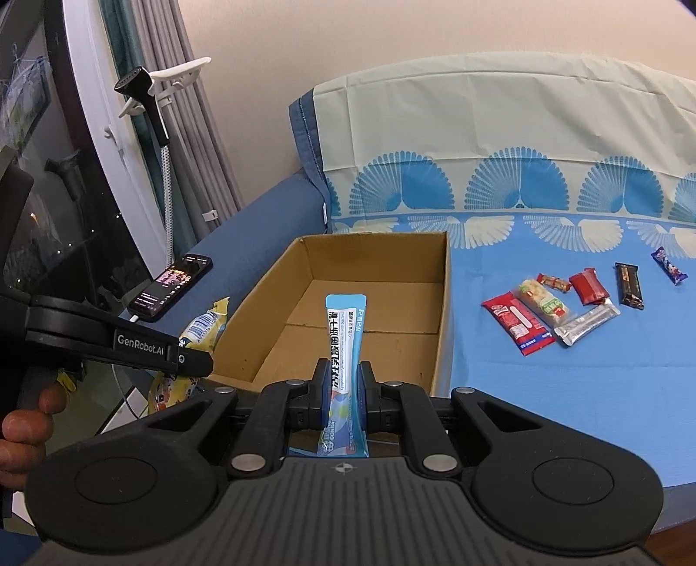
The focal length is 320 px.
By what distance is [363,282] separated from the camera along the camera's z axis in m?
0.631

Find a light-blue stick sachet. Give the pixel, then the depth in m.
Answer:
[344, 344], 0.151 m

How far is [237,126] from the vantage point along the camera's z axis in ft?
3.469

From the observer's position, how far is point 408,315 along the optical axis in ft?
1.730

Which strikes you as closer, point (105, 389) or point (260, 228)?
point (260, 228)

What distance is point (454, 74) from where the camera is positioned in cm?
62.4

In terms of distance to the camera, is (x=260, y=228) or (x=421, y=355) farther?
(x=260, y=228)

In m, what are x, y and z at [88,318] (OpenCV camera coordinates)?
(-0.119, 0.012, 0.116)

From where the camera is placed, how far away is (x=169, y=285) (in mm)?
479

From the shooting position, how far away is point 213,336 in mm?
231

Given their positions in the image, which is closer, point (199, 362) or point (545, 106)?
point (199, 362)

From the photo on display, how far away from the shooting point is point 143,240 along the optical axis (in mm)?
1105

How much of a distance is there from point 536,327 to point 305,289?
0.429 metres

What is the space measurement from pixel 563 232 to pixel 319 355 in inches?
24.60

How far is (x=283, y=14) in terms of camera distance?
73.7 cm

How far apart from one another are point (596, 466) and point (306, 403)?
0.080 m

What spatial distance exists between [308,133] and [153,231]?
2.486ft

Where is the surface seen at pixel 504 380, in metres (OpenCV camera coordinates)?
(0.223, 0.125, 0.407)
